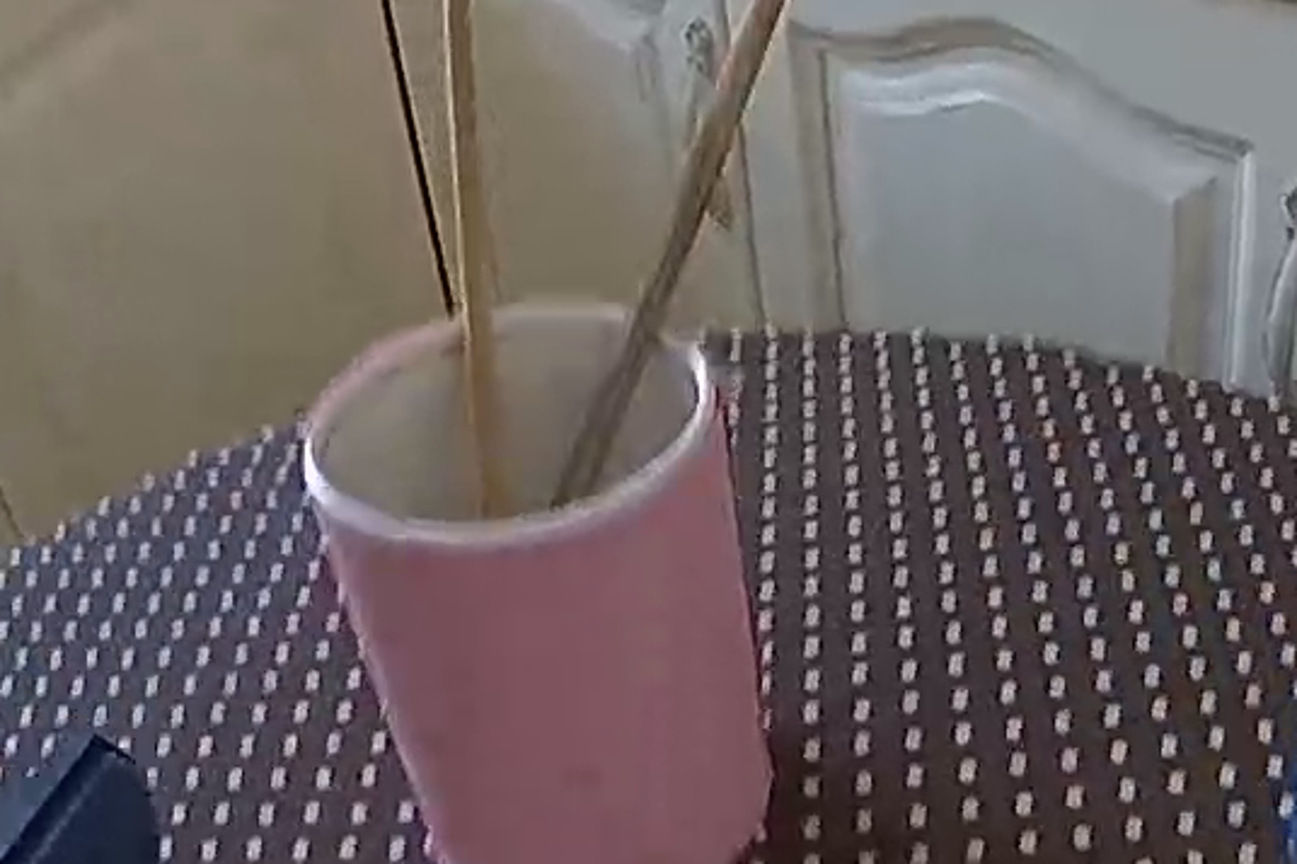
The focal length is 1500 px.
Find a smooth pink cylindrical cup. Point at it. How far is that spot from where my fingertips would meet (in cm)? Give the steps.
Where the fingertips would meet: pixel (735, 731), depth ~ 12.9 cm
Smooth pink cylindrical cup: pixel (550, 649), depth ~ 26.4 cm
Ahead = object depth - fingertip depth = 26.4 - 12.9 = 13.5 cm
Right of the fingertips ~ -3.2 cm
Down from the fingertips ~ 2.3 cm
Total distance = sqrt(ahead**2 + right**2 + down**2) = sqrt(13.5**2 + (-3.2)**2 + 2.3**2) = 14.1 cm
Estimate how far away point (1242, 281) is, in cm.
68.9
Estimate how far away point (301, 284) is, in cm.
120.2
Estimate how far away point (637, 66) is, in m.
0.974
